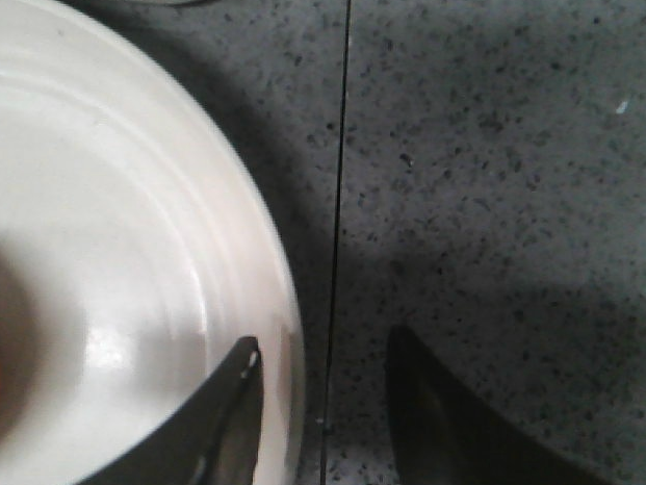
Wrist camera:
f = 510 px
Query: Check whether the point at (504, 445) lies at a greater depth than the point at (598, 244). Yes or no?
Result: No.
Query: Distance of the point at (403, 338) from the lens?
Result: Around 10.8 centimeters.
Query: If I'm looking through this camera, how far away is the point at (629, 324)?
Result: Around 15.0 centimeters.
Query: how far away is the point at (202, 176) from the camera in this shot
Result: Around 13.5 centimeters.
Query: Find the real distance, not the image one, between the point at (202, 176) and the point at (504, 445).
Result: Around 9.7 centimeters.
